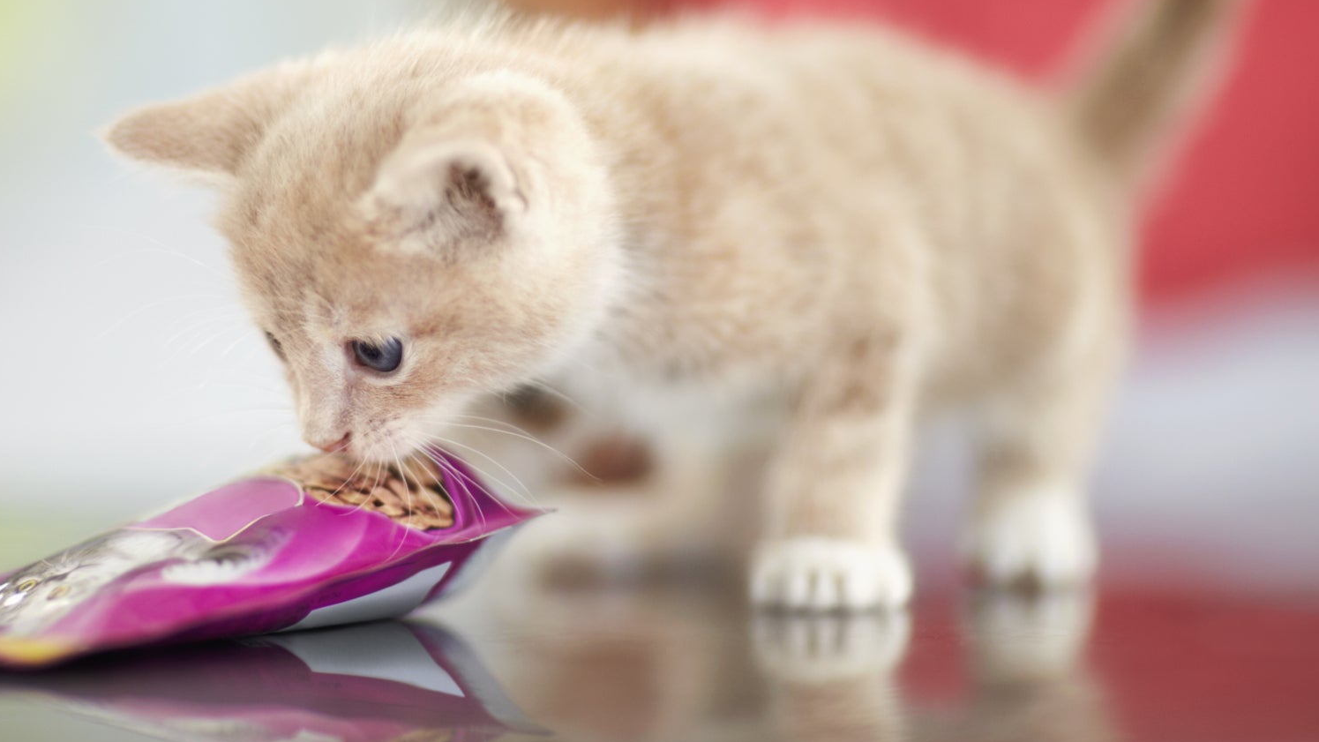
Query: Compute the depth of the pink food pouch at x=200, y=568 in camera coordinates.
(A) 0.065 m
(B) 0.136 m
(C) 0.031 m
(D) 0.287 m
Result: D
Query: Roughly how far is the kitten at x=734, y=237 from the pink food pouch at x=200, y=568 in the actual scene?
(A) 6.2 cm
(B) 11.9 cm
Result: B
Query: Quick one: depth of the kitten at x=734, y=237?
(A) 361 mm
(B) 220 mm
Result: A
